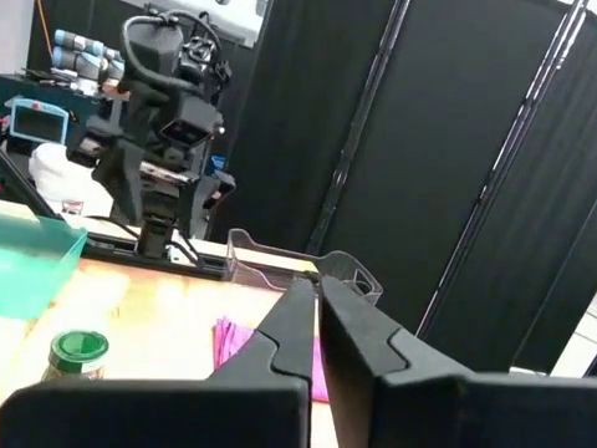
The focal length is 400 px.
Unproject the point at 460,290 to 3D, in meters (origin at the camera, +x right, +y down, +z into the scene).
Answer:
(0.662, 0.273, 1.694)

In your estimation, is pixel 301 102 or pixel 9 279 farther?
pixel 301 102

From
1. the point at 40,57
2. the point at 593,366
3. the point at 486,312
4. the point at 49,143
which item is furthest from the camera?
the point at 40,57

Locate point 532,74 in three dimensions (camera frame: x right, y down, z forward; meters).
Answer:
(0.809, -0.520, 1.448)

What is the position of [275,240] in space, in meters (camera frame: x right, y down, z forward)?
(-0.092, 0.065, 1.563)

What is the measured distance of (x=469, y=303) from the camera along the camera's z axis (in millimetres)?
1732

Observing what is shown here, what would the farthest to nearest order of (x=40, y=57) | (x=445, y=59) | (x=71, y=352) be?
(x=40, y=57) → (x=445, y=59) → (x=71, y=352)

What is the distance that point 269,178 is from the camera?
152.8 centimetres

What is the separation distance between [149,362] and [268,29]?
1.317 m

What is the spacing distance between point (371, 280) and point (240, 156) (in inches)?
38.06

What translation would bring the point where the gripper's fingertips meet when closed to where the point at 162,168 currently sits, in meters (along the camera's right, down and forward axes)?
(-0.150, -0.079, 0.316)

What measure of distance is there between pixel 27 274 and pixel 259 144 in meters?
1.060

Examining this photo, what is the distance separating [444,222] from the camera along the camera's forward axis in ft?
5.114

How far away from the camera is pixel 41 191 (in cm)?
200.6

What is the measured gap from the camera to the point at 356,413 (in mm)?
67

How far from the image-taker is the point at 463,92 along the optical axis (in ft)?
4.676

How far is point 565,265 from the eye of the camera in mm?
1895

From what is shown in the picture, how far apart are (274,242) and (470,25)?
99.9 centimetres

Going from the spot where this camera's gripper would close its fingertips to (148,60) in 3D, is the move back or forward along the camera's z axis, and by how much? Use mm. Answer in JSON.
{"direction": "forward", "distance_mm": 287}

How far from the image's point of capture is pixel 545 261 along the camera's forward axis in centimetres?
176.0

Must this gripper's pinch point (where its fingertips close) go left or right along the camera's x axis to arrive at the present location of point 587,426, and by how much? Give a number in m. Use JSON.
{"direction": "right", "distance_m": 0.023}

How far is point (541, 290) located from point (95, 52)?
9.385 ft

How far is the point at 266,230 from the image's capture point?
5.131ft

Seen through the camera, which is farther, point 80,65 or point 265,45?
point 80,65

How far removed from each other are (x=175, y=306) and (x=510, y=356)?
181.8 centimetres

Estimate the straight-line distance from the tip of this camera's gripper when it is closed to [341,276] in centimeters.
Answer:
69.7

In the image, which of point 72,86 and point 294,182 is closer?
point 294,182
